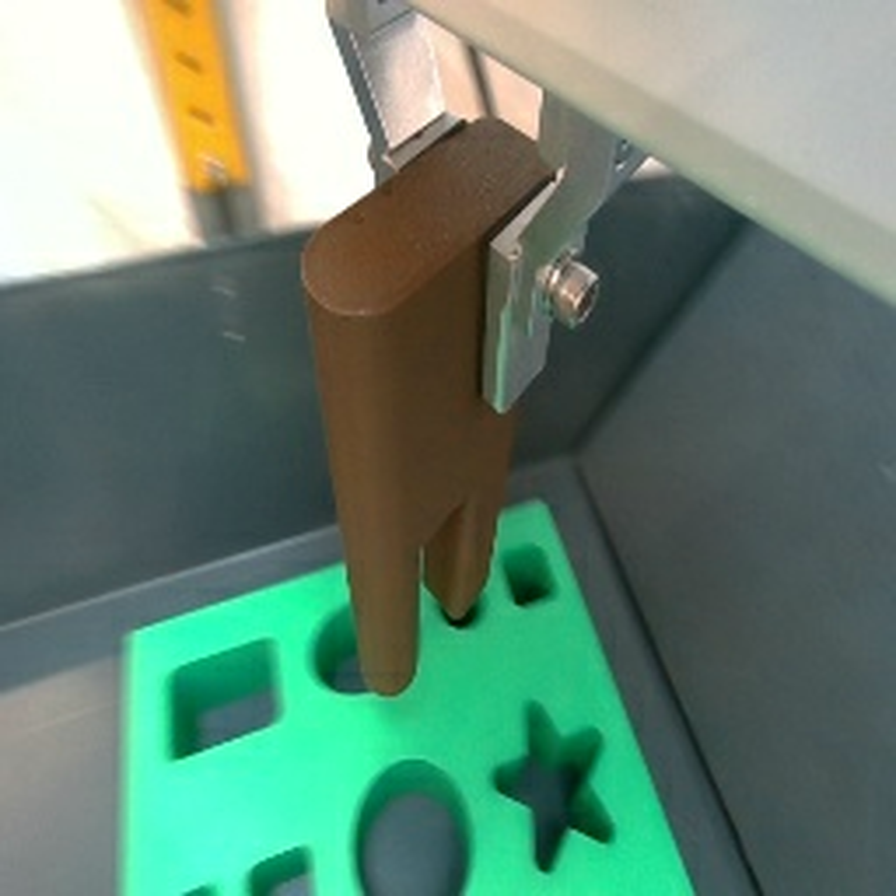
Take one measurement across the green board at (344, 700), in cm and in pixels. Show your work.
Actual size ≈ 24.1 cm
Edge pixels: (127, 700), (617, 700)
Size in pixels = 617 − 127 = 490 px
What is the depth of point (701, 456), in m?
0.335
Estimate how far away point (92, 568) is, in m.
0.327
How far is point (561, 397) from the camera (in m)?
0.380
